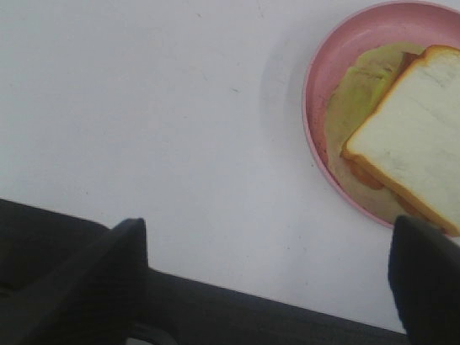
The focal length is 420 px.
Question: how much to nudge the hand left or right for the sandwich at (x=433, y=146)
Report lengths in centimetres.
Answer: right 13.2 centimetres

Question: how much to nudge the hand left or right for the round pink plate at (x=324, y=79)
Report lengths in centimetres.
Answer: right 5.6 centimetres

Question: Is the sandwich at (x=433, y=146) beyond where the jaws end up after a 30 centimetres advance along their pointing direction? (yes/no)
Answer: no

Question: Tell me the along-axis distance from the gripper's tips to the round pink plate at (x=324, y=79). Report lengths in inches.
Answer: 10.8 inches

